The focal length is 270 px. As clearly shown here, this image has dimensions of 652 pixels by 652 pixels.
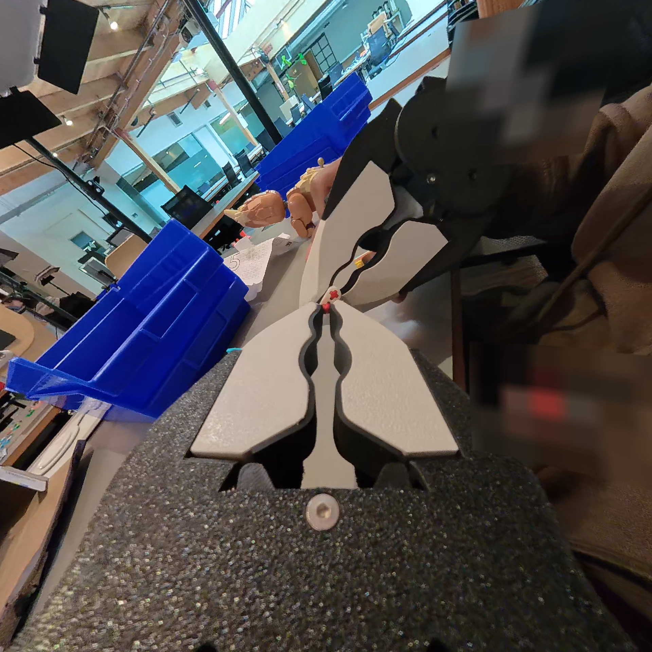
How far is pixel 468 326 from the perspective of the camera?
12.19 inches

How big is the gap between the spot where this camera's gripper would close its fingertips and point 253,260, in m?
0.338

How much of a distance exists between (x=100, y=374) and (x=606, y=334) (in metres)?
0.367

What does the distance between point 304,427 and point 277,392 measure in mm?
14

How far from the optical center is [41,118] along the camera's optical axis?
2.104ft

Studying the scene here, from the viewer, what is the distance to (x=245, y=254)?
0.467 meters

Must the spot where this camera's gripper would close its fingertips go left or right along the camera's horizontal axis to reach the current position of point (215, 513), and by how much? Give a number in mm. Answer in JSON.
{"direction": "left", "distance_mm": 19}

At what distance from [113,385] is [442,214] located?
0.300 metres

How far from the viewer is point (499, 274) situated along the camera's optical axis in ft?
1.286

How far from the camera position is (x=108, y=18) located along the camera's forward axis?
4.034m

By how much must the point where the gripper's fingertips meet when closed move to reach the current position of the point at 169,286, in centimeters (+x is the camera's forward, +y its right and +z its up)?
(29.5, -25.1, 5.4)

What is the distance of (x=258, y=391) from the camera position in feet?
0.260

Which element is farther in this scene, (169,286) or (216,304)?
(169,286)

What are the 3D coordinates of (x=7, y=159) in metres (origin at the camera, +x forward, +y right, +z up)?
(4.844, -5.632, 2.956)

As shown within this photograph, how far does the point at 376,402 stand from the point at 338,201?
0.377ft

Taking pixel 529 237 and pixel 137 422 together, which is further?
pixel 137 422

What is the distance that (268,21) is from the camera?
497.4 centimetres

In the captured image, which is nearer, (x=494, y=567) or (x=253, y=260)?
(x=494, y=567)

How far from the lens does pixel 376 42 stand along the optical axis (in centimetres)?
456.6

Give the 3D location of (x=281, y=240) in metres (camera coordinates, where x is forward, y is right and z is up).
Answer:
(0.450, -0.074, 0.141)

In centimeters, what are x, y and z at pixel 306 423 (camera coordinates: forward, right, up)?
(7.1, -0.5, -2.5)

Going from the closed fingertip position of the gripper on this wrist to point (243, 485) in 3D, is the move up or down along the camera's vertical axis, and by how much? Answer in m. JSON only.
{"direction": "down", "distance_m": 0.043}

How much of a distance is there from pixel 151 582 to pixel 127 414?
367mm

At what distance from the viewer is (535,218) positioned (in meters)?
0.223

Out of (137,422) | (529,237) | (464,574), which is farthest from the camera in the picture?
(137,422)

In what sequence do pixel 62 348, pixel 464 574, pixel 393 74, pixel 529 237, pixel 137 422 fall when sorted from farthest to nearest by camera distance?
1. pixel 393 74
2. pixel 62 348
3. pixel 137 422
4. pixel 529 237
5. pixel 464 574

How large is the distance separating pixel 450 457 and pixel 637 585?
0.326 feet
